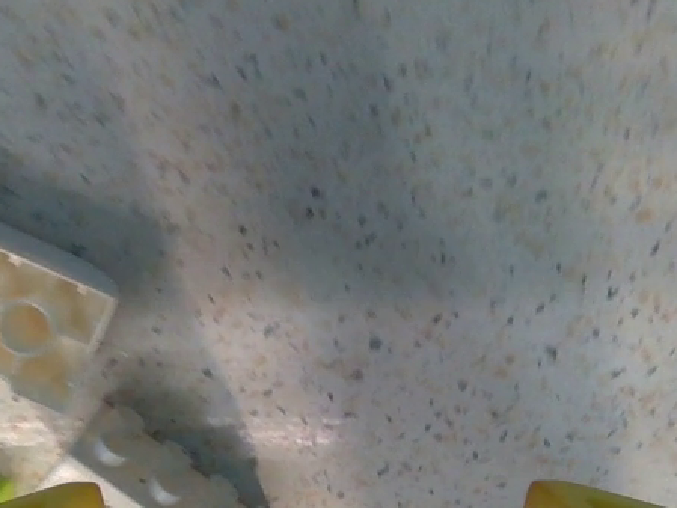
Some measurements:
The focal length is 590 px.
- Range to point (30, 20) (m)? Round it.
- 0.14 m
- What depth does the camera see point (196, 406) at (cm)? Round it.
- 16 cm
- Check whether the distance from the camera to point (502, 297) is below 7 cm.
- no
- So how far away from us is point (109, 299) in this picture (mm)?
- 129 mm
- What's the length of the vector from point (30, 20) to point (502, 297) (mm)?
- 139 mm
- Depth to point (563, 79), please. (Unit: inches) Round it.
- 6 in
